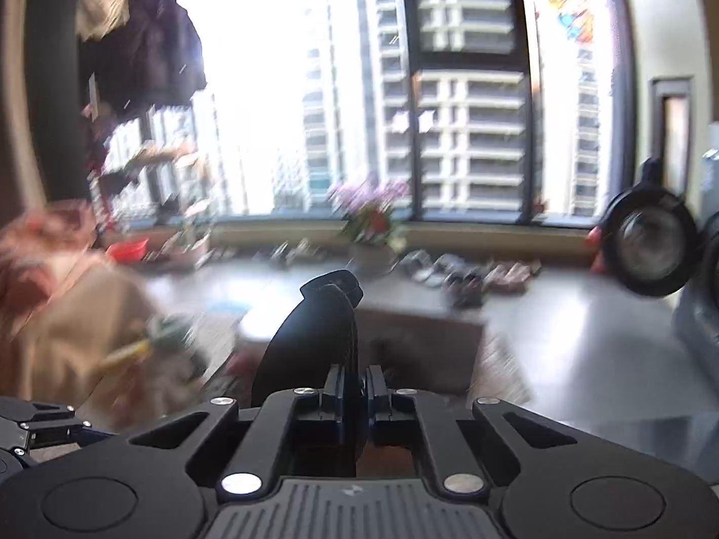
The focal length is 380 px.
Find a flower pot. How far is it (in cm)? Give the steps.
Location: (369, 258)
Edges: (350, 259), (395, 261)
Apparent size = sqrt((395 - 350)**2 + (261 - 259)**2) = 45 px
Physical size ~ 25.0 cm
Distance = focal length * physical size / apparent size = 380 * 25.0 / 45 = 211.1 cm
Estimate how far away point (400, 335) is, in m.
0.454
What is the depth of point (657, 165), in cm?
144.5
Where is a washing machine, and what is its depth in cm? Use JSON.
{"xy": [658, 251], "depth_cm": 124.2}
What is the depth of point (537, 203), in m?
2.090
